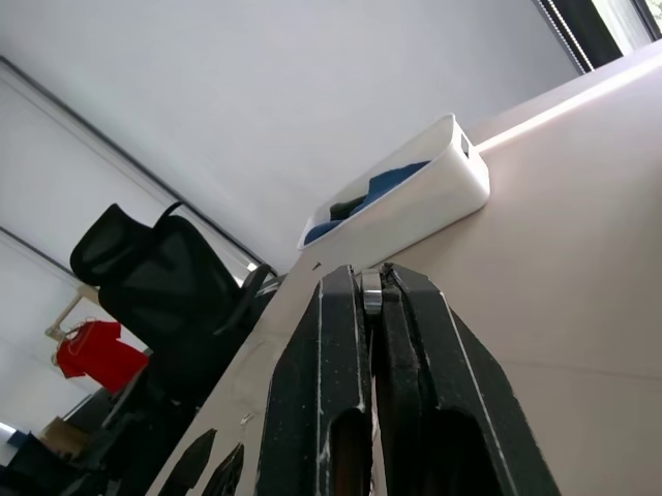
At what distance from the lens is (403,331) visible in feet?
0.226

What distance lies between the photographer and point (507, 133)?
51.5 cm

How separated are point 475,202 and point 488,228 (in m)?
0.036

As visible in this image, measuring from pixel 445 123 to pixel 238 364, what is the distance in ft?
1.689

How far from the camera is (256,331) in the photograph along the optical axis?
29.69 inches

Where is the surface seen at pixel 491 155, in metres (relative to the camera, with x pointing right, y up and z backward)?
(0.208, 0.114, -0.509)

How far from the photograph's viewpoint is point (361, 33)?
820 mm

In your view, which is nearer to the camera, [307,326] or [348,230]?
[307,326]

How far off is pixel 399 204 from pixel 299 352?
413mm

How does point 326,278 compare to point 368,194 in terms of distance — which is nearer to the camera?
point 326,278

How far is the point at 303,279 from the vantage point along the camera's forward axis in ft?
2.443

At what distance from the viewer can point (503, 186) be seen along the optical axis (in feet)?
1.467

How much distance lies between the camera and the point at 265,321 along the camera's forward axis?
2.474 feet

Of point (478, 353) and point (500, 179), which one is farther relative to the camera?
point (500, 179)

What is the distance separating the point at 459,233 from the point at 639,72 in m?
0.228

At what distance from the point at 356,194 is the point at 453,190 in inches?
6.72

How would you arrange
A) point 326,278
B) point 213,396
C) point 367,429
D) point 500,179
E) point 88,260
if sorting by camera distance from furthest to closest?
point 88,260
point 213,396
point 500,179
point 326,278
point 367,429

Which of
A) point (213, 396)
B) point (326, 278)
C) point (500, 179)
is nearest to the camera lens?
point (326, 278)

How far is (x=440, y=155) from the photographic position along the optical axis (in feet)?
1.353

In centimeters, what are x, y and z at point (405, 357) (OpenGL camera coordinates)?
(1.3, -1.8, -6.4)

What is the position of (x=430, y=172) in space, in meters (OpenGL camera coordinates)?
(0.109, 0.077, -0.424)

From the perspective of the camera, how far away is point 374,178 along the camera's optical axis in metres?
0.541

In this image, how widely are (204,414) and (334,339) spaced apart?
2.224 ft
